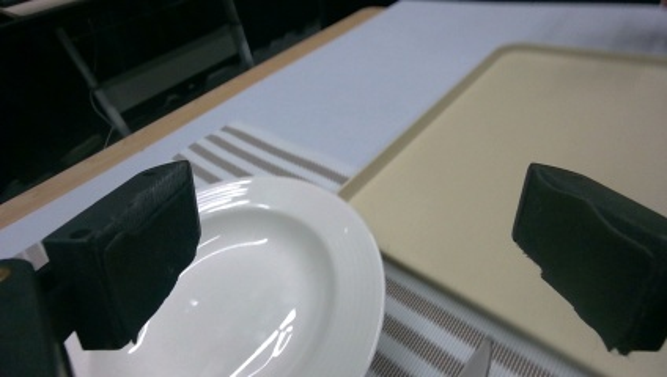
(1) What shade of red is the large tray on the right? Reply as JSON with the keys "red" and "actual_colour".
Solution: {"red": false, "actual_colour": "beige"}
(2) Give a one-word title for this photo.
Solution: Tableware
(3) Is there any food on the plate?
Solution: No, it's empty.
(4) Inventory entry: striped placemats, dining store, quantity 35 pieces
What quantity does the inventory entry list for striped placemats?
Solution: The entry lists 35 pieces.
(5) which one closer to camera, the point at 206,200 or the plate at 274,275?
Solution: the plate at 274,275
(6) Which one is more distant from the lens: the point at 367,327 or the point at 422,319?
Solution: the point at 422,319
(7) Determine whether the point at 622,93 or the point at 117,132 is closer to the camera.
Solution: the point at 622,93
